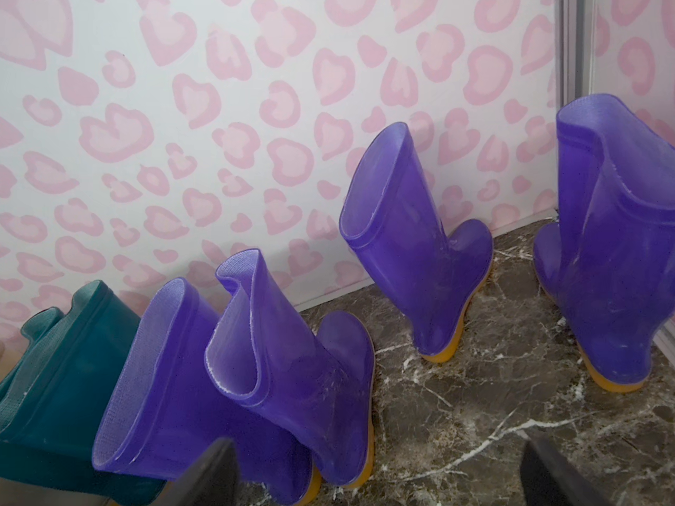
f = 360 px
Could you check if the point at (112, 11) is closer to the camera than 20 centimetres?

no

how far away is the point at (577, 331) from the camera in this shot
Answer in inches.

Depth: 14.6 inches.

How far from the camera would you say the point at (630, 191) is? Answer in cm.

21.1 centimetres or so.

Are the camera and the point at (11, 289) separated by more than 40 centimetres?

yes

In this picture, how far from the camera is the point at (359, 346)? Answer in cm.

About 51.8 centimetres from the camera.

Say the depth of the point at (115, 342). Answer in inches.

About 16.8 inches.

